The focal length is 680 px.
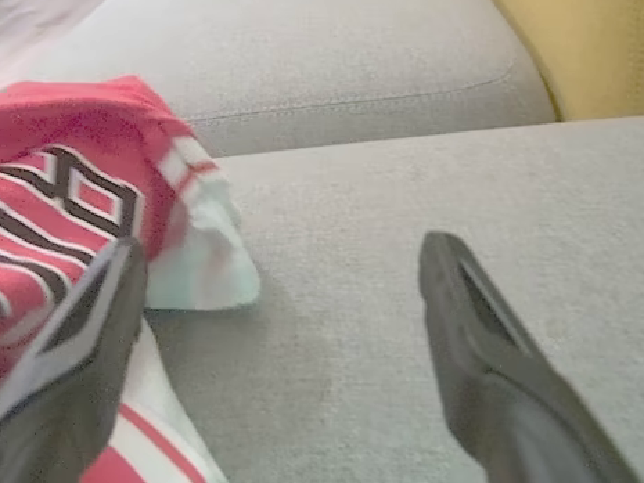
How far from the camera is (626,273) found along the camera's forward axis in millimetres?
266

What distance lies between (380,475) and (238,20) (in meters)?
0.586

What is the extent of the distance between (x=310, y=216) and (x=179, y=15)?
1.632 ft

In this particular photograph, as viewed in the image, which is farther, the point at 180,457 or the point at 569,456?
the point at 180,457

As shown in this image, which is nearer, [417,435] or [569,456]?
[569,456]

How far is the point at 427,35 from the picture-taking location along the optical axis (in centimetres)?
63.1

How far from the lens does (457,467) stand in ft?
0.669

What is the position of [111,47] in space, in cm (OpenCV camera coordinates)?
(-22.3, -20.6, 70.1)

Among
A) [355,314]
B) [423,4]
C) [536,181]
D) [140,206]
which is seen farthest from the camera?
[423,4]

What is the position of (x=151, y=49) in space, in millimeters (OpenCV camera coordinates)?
(-173, -196, 674)

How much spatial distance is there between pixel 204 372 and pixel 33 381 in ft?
0.549

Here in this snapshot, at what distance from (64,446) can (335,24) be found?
0.633m

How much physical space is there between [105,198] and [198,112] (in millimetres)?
392

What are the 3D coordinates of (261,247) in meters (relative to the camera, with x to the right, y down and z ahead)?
(-0.028, 0.002, 0.311)

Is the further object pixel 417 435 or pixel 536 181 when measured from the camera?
pixel 536 181

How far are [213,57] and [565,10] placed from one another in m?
0.314

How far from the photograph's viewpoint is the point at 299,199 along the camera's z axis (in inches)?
13.67

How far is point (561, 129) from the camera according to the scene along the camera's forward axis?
39.3 cm

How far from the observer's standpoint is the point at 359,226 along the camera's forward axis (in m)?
0.316

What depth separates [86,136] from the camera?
0.719 ft

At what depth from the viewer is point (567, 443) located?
73 mm

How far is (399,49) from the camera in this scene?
61.1 cm

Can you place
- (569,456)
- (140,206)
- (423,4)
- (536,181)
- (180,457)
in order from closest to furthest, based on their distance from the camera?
(569,456)
(180,457)
(140,206)
(536,181)
(423,4)
